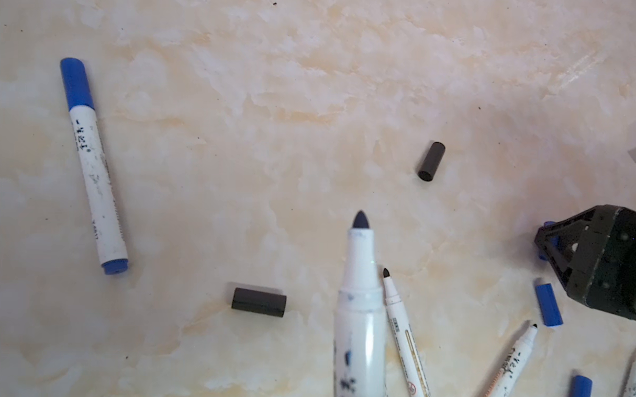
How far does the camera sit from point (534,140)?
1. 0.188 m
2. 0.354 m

2.

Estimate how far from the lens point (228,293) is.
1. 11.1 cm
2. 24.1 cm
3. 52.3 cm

2.

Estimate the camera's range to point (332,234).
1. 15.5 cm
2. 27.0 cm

2.

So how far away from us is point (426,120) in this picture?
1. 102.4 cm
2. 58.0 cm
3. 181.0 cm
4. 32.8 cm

4.

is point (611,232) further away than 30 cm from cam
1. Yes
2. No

2.

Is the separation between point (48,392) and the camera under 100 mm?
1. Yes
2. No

2.

